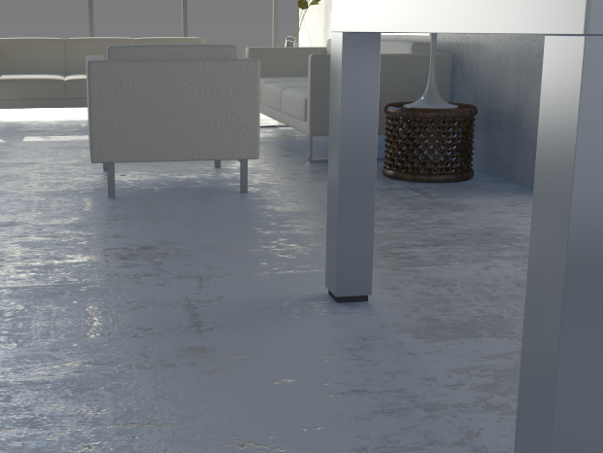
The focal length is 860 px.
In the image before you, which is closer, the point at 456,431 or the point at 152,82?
the point at 456,431

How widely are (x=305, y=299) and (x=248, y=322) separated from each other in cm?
24

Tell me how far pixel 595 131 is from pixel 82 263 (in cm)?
185

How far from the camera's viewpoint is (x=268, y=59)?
250 inches

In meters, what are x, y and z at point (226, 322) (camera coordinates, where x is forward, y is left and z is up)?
(2.17, 0.19, -0.24)

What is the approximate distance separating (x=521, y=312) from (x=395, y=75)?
2.65 meters

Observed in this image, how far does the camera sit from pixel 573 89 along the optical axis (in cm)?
120

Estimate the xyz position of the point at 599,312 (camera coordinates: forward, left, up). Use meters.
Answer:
(1.27, -0.42, -0.12)

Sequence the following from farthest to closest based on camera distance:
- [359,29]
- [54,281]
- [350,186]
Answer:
[54,281] > [350,186] > [359,29]

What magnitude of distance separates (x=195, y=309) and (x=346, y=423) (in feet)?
2.43

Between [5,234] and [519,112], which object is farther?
[519,112]

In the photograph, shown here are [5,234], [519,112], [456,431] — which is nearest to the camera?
[456,431]

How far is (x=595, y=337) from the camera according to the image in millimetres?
1274

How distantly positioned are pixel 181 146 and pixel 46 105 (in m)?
2.89

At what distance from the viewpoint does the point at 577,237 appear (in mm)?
1230

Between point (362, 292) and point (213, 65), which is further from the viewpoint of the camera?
point (213, 65)

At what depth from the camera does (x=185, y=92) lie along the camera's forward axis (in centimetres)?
370

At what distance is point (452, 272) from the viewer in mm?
2671

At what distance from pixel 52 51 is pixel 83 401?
554cm

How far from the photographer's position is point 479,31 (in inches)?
57.4

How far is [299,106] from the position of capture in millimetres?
4832

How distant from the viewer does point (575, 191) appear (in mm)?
1213

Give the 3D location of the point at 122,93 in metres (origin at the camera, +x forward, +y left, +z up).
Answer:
(3.63, 0.76, 0.57)
